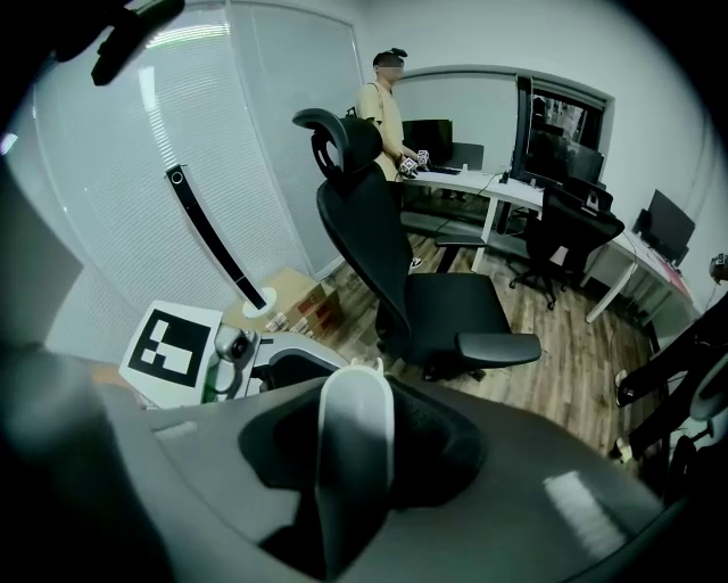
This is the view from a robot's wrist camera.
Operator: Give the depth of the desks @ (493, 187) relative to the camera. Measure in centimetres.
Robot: 93
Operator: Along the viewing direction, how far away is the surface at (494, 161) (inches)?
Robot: 47
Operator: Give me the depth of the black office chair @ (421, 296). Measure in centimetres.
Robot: 78
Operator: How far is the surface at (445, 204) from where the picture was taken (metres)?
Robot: 2.41
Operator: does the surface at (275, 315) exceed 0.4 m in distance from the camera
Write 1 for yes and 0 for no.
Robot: 1
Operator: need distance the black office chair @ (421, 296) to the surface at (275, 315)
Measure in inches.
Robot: 31
